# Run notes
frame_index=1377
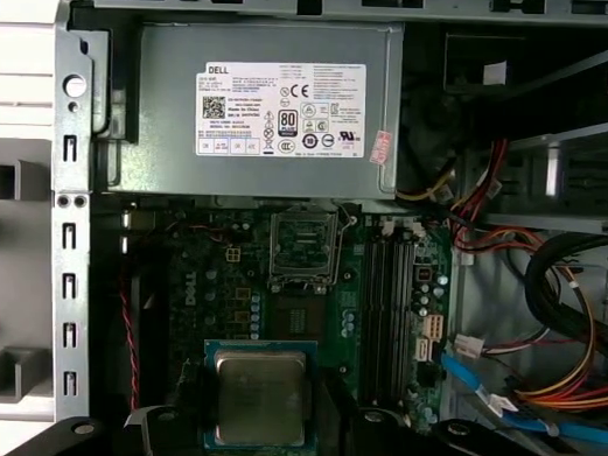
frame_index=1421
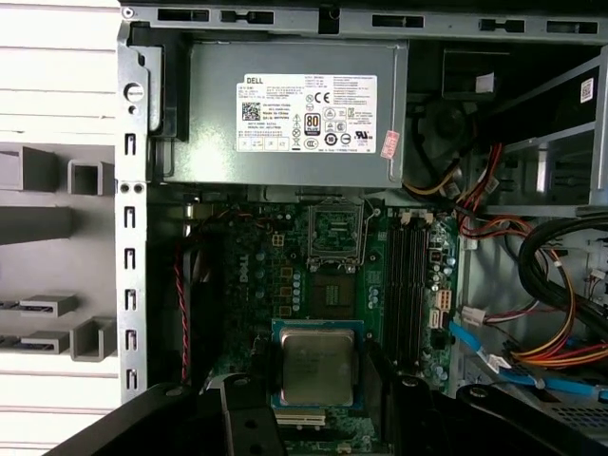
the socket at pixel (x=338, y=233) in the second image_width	5.1 cm
